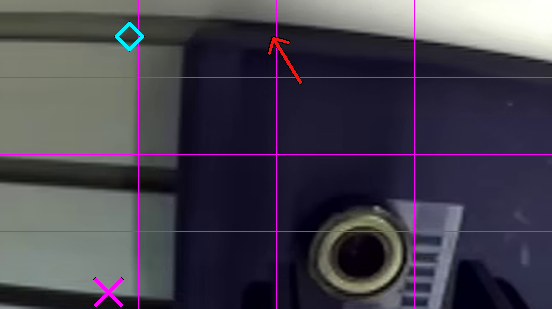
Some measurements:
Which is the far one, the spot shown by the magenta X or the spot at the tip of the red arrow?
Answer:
The spot shown by the magenta X.
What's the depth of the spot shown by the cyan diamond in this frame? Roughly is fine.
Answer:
~201 millimetres.
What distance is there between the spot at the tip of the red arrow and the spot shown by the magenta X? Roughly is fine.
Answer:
~111 millimetres.
